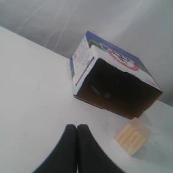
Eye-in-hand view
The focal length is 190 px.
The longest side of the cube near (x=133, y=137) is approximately 83 millimeters.
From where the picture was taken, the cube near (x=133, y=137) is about 471 millimeters away.
